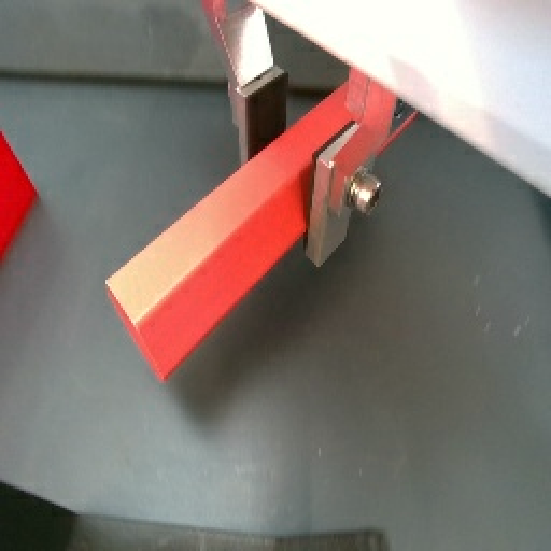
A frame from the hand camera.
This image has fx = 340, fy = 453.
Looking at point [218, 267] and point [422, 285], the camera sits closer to point [218, 267].
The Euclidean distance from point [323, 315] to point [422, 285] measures 5.2 centimeters.
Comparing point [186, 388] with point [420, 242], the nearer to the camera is point [186, 388].
